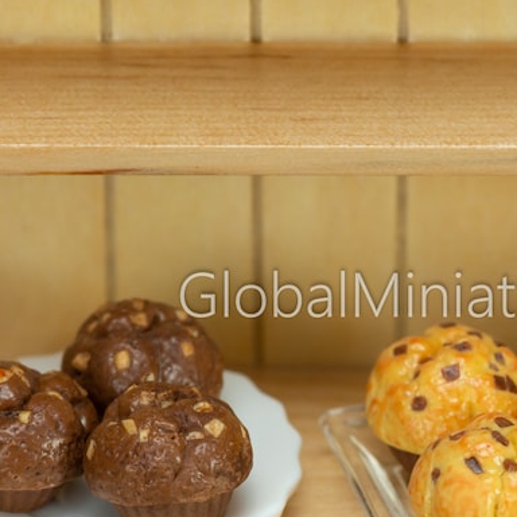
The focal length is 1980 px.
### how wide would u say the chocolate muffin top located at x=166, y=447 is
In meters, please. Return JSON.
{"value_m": 0.015}

